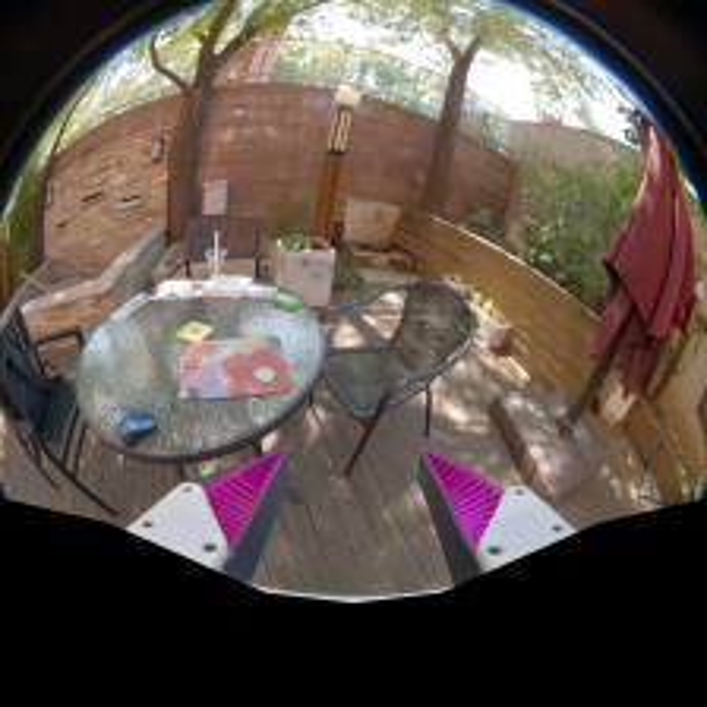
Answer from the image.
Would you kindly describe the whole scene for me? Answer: This is an outdoor patio with a wooden deck, a round glass-topped table and dark chairs around it. A floral mat, a blue computer mouse and some papers are on the table. Trees, plants, a lamp post and a reddish block wall stand behind, and a red umbrella is on the right.
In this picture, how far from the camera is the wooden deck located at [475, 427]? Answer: 1.57 m
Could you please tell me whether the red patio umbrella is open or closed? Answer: It is closed.
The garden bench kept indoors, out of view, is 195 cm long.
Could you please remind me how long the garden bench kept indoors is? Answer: 195 cm
